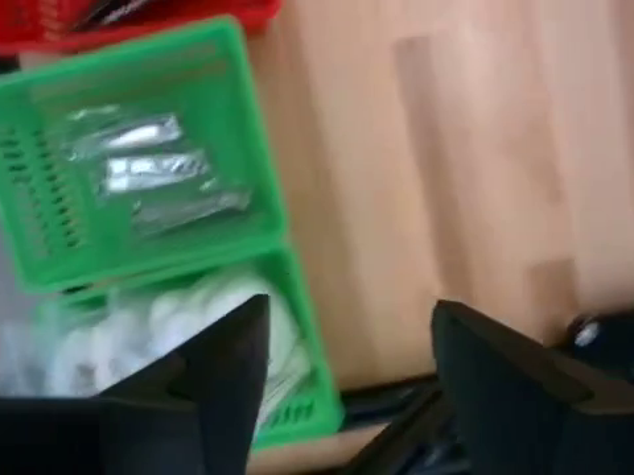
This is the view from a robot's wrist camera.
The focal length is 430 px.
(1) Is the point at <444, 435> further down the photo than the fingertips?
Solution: Yes.
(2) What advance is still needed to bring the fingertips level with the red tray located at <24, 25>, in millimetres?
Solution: Around 163 mm to go.
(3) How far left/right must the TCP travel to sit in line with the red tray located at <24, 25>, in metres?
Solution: That's 0.169 m left.
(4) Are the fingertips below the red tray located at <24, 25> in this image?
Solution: Yes.
